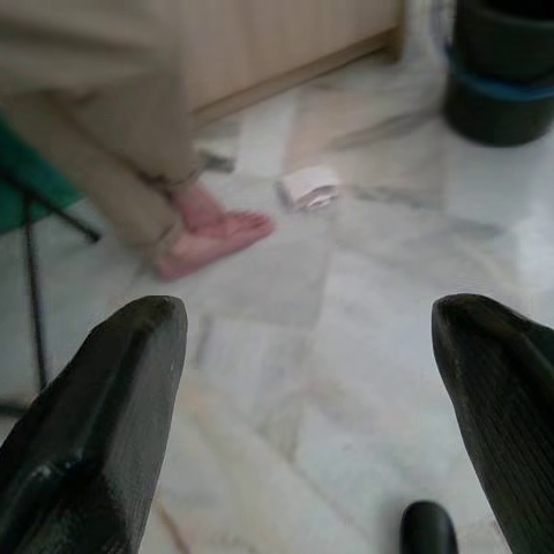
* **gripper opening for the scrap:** 12cm
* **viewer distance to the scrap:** 91cm
